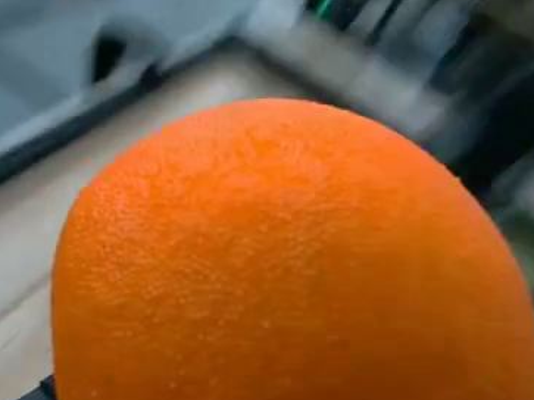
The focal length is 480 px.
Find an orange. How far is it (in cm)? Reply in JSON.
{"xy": [302, 378], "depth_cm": 5.6}
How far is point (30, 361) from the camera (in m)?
0.32
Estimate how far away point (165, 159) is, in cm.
6.5
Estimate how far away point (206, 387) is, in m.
0.06
